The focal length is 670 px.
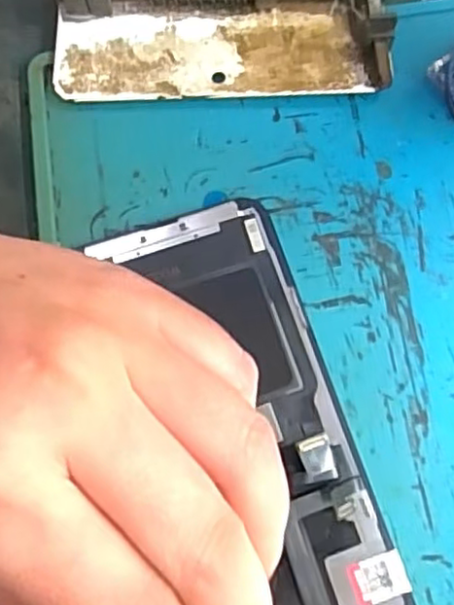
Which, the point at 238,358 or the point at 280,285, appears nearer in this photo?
the point at 238,358

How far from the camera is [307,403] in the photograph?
203 millimetres

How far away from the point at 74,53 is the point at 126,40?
0.019 m

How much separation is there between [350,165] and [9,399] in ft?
0.440

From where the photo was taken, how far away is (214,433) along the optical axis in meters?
0.156

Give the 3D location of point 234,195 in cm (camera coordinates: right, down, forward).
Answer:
(0.2, -3.6, 21.7)

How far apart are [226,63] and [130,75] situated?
1.30 inches

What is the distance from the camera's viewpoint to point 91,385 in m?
0.145

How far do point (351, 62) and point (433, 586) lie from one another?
161 mm

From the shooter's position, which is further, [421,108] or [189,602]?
[421,108]

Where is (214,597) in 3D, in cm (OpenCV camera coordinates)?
(-0.3, 6.2, 15.5)

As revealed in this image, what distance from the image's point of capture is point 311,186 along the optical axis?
21.8 cm

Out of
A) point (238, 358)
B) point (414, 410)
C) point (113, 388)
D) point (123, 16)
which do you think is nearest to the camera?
point (113, 388)

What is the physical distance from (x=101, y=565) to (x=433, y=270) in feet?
0.426

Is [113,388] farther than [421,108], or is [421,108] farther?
[421,108]

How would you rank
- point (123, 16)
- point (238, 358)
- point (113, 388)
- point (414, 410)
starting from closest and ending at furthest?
point (113, 388), point (238, 358), point (414, 410), point (123, 16)

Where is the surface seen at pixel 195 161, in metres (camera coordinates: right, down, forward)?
(-0.011, -0.048, 0.219)

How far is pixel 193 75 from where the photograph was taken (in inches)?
8.66

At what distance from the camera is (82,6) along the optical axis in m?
0.223

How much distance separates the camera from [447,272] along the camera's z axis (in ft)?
0.695

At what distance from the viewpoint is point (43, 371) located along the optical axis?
14.2cm

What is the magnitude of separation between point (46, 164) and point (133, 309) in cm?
8.1

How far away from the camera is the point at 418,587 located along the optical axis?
0.638 feet
